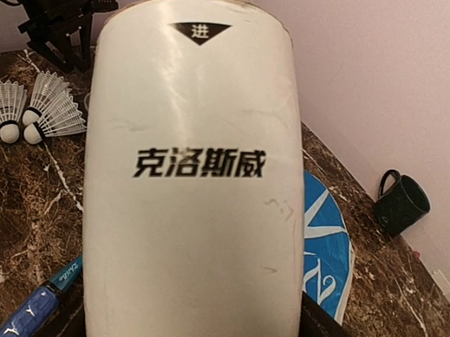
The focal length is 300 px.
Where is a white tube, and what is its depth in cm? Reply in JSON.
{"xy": [194, 234], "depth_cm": 5.9}
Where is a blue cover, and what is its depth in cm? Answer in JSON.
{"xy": [329, 252], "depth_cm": 36.2}
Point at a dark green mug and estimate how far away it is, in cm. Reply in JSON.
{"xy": [402, 204], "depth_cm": 42.8}
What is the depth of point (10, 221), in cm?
27.2
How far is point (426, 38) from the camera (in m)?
0.405
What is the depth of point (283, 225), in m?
0.066
